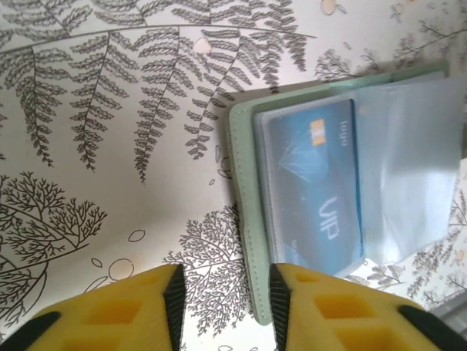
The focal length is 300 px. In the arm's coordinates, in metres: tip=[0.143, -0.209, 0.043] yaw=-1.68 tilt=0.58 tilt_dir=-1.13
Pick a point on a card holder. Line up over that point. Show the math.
Card holder: pixel (241, 213)
Where the gripper would land: (187, 239)
Gap right in the image ≈ 0.024 m
Gap up in the image ≈ 0.009 m
Image right, in the arm's axes = (cos(yaw), sin(yaw)) = (cos(-1.68), sin(-1.68)) = (-0.109, -0.994)
Image up, in the arm's axes = (-sin(yaw), cos(yaw)) = (0.994, -0.109)
Move = gap right · image right + gap up · image up = 0.024 · (-0.109, -0.994) + 0.009 · (0.994, -0.109) = (0.006, -0.025) m
New position = tip + move = (0.143, -0.209) + (0.006, -0.025) = (0.149, -0.234) m
Distance to move = √(0.006² + (-0.025)²) = 0.026 m
Lined up before the move (within 0.02 m)? 0.026 ≥ 0.02, so no
